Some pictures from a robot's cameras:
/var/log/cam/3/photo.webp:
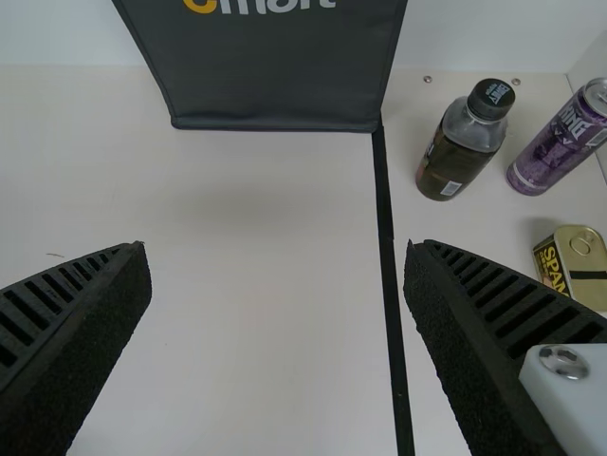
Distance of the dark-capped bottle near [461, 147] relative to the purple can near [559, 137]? 12.1 centimetres
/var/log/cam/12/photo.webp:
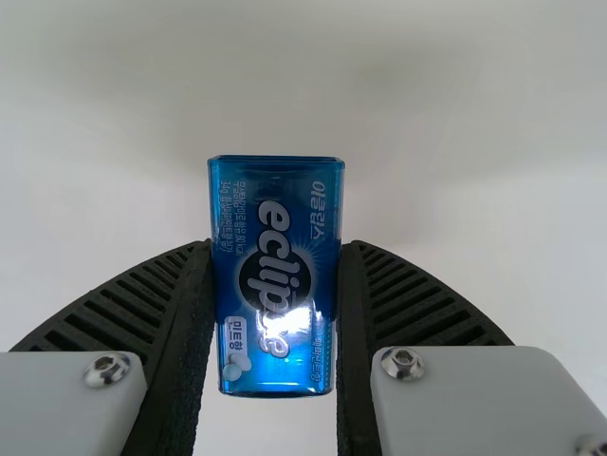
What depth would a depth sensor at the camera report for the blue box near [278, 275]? 10.7 centimetres
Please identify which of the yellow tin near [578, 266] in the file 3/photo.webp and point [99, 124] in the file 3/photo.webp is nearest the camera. the yellow tin near [578, 266] in the file 3/photo.webp
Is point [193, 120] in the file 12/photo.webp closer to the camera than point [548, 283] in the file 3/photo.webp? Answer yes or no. yes
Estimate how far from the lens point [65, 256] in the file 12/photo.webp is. 19.1 centimetres
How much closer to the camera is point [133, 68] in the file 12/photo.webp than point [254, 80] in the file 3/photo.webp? 29.0 centimetres
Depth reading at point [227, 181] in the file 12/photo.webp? 10.2 centimetres
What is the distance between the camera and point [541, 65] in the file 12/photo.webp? 16.7 centimetres
